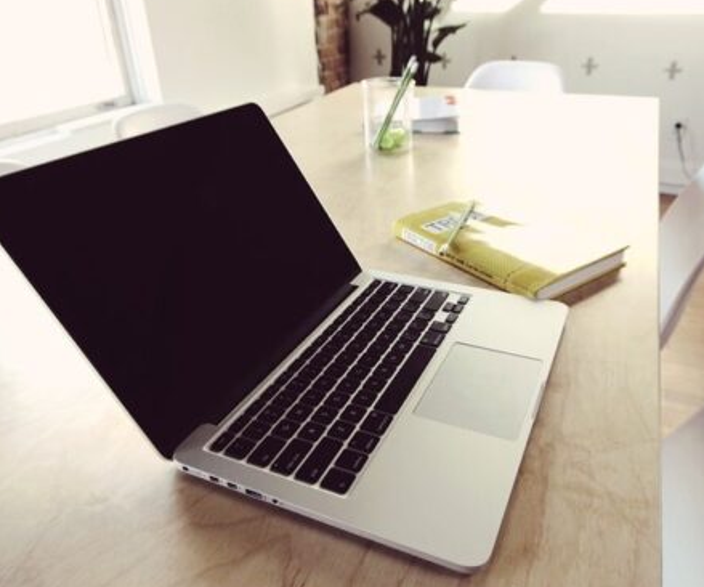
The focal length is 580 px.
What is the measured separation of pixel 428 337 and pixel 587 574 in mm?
263

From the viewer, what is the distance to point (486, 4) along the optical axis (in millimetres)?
2971

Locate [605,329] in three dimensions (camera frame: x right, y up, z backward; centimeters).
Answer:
(28, -4, -61)

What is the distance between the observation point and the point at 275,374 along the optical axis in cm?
53

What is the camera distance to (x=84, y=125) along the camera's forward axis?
207cm

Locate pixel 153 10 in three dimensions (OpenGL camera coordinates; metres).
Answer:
(-0.71, 1.02, -2.11)

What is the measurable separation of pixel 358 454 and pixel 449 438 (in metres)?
0.07

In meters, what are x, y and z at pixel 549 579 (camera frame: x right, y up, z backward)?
(0.13, -0.18, -0.37)

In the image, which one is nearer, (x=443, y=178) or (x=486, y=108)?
(x=443, y=178)

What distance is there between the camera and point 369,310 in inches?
24.8

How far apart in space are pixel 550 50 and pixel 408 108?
2.10 m

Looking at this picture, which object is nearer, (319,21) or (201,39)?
(201,39)

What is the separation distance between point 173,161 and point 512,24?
2.92m

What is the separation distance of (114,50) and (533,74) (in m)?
1.53

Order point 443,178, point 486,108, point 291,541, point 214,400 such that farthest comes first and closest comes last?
1. point 486,108
2. point 443,178
3. point 214,400
4. point 291,541

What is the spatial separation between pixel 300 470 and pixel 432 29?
9.82ft

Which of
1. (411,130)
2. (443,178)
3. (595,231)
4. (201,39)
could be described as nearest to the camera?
(595,231)

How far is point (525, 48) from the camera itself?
2.99 metres

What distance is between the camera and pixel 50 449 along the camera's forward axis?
0.51 m

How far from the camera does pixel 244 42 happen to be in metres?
2.59

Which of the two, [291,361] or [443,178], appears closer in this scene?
[291,361]

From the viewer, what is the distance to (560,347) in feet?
1.95

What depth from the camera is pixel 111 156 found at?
1.64 ft
